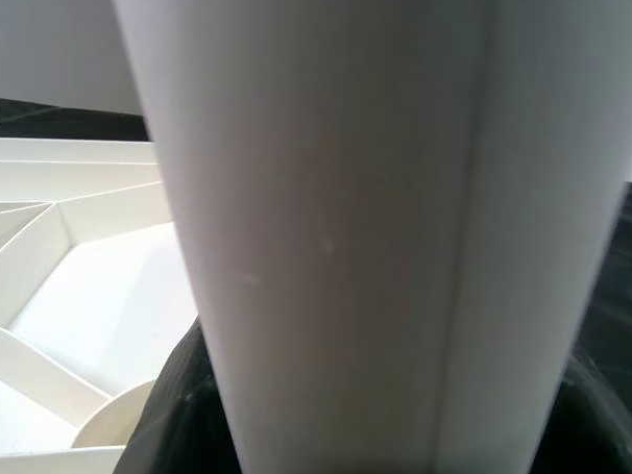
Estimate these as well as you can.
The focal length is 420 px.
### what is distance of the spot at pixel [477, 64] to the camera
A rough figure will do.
approximately 0.04m

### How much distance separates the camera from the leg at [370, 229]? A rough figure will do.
approximately 0.05m

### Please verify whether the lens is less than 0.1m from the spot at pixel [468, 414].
yes

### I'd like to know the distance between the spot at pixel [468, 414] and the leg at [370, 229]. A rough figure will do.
approximately 0.03m

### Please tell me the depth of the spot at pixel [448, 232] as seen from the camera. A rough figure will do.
approximately 0.05m

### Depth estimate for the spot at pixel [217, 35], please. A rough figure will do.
approximately 0.04m

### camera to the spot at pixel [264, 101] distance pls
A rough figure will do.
approximately 0.04m

